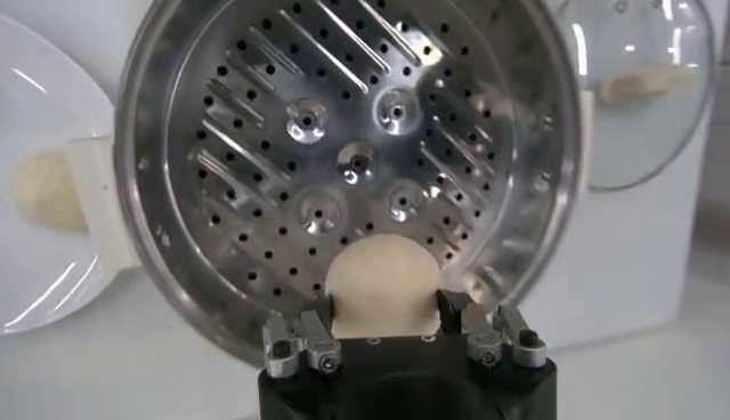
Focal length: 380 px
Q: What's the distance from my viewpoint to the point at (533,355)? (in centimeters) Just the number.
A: 14.6
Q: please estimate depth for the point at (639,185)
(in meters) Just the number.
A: 0.549
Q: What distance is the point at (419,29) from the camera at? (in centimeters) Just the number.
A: 28.8
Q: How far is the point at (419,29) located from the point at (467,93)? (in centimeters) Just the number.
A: 6.4
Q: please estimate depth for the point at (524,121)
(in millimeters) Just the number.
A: 304
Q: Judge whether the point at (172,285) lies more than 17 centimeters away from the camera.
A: yes
